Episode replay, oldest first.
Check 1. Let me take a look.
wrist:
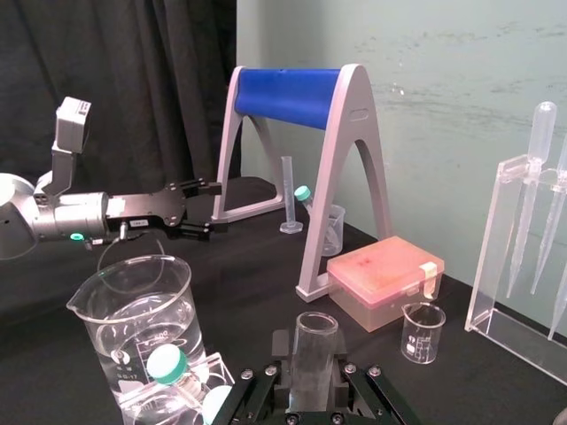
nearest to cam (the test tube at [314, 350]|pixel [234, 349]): The test tube at [314, 350]
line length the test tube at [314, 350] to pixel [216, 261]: 41.2 cm
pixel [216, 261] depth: 54.3 cm
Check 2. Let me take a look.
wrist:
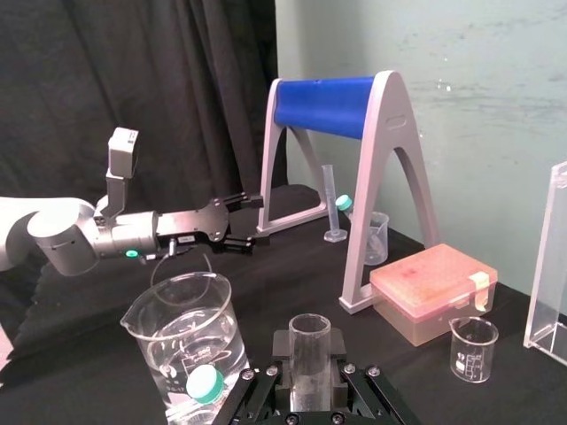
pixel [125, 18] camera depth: 106.4 cm
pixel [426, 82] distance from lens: 78.2 cm
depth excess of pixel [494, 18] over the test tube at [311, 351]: 45.7 cm
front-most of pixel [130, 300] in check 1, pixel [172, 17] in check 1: Pixel [130, 300] in check 1
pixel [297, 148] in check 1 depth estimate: 118.8 cm
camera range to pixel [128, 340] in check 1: 26.4 cm
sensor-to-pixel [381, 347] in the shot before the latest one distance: 36.7 cm
